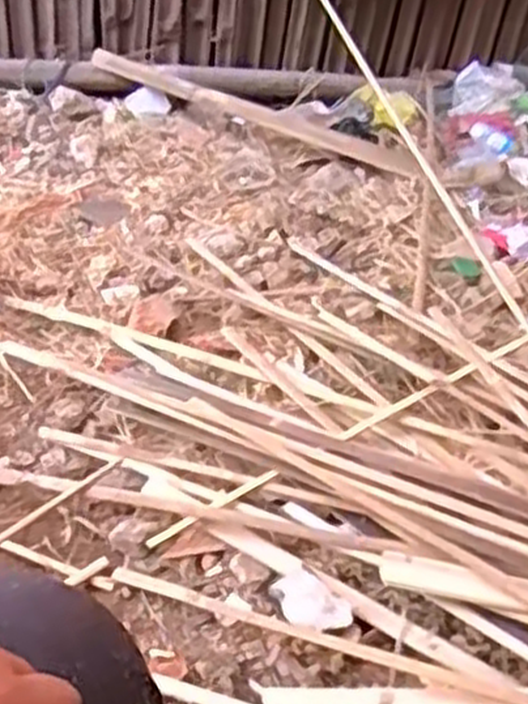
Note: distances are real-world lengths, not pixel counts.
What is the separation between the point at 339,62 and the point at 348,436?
0.97 meters

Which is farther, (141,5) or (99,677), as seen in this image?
(141,5)

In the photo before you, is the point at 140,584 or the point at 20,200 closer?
the point at 140,584

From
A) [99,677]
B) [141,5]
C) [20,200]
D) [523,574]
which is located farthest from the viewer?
[141,5]

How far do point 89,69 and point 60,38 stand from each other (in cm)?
6.8

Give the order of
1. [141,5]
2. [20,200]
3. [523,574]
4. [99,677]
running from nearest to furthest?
[99,677], [523,574], [20,200], [141,5]

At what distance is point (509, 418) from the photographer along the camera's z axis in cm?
111.2

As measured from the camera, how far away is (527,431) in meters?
1.10

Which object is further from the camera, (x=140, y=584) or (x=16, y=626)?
(x=140, y=584)

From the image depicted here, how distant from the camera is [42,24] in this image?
5.082ft

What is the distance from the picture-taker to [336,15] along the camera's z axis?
1732 millimetres

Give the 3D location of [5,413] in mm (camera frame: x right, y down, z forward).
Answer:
(-321, 77, 1134)

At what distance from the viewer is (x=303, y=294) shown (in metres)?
1.31

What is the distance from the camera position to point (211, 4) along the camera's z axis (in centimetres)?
163.2

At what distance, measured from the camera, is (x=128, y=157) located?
1529 mm

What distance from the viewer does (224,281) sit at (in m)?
1.32

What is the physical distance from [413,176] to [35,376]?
72.3 centimetres

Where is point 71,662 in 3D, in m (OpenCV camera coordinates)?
(-0.097, 0.156, 0.456)

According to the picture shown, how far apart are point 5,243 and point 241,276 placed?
343 millimetres

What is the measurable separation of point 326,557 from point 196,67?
1.03 meters

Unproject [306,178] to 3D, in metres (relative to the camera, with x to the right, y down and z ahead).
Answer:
(0.067, -0.283, 1.543)

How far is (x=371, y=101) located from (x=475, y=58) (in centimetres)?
23.9

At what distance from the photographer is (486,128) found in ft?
5.47
